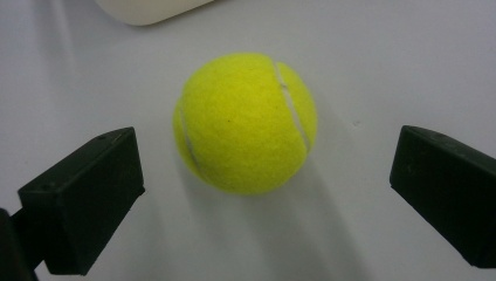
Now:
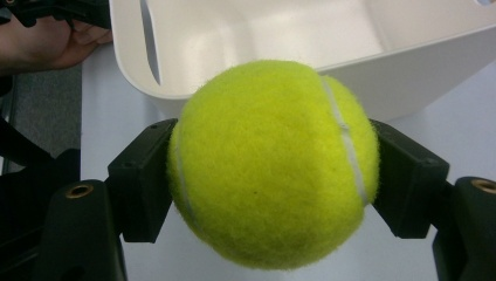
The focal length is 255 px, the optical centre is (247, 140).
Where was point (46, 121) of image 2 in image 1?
out of view
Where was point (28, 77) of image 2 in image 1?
out of view
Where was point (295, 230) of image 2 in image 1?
moved
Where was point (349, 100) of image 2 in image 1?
moved
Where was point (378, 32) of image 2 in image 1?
out of view
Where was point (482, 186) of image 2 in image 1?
on the gripper
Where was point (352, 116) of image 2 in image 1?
moved
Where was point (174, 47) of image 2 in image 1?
out of view
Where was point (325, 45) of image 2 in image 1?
out of view
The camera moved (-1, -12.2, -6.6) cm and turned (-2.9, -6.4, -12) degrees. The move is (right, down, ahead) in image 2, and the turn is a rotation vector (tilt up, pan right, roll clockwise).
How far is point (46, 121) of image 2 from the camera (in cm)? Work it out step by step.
Same point in image 1: out of view, so can't triangulate
Estimated depth ≈ 109.5 cm
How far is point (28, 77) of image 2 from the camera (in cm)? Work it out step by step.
Same point in image 1: out of view, so can't triangulate
Estimated depth ≈ 119.2 cm
